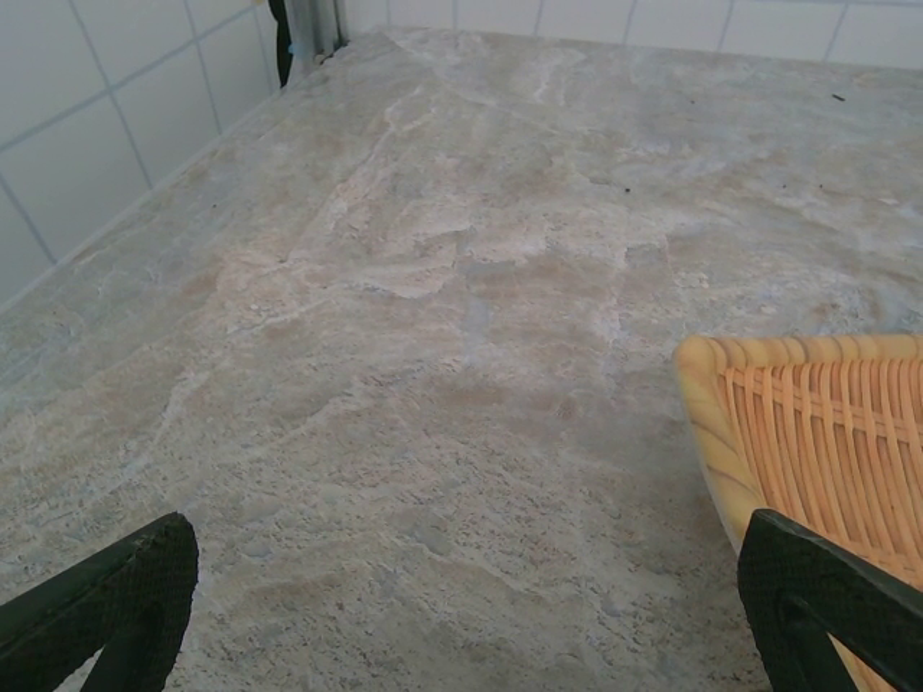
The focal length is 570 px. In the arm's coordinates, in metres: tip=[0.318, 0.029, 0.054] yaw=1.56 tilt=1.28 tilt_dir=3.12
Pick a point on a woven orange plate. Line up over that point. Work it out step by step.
Woven orange plate: pixel (805, 421)
Where the gripper would land: (463, 648)
Error right in the picture ≈ 0.089 m
Error up in the picture ≈ 0.047 m
Picture right, in the arm's axes = (cos(yaw), sin(yaw)) = (cos(1.56), sin(1.56)) = (0.011, 1.000)
Picture up, in the arm's axes = (-sin(yaw), cos(yaw)) = (-1.000, 0.011)
Move = error right × picture right + error up × picture up = 0.089 × (0.011, 1.000) + 0.047 × (-1.000, 0.011) = (-0.046, 0.090) m
Target = tip + move = (0.318, 0.029) + (-0.046, 0.090) = (0.272, 0.119) m
Length of the move = √((-0.046)² + 0.090²) = 0.101 m
Lined up before moving (within 0.02 m)? 0.101 ≥ 0.02, so no
